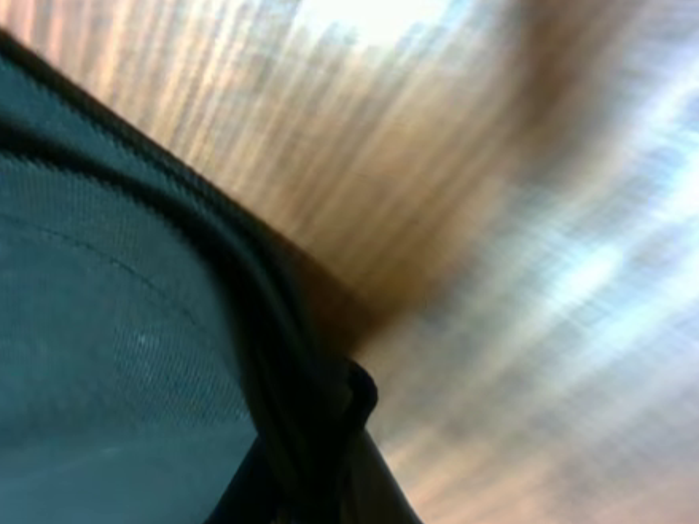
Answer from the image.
How far off is the spot at [59, 355] from whoever took this picture? Use metres. 0.110 m.
How far is the spot at [139, 262] from me, looking through this camera? Use metres. 0.091 m.
Is the spot at [70, 164] less than 0.05 m away from where the picture was taken? No.
What is the distance between the camera and the spot at [13, 10]? Use metres. 0.073 m.
Looking at this photo, would you say the spot at [465, 497] is nearer to the camera than the spot at [691, 207]? No.
From the camera, how far is the spot at [554, 365]? Use metres. 0.090 m.
Give me the direct distance from the spot at [59, 355] to the spot at [691, 207]. Use metres. 0.119 m.
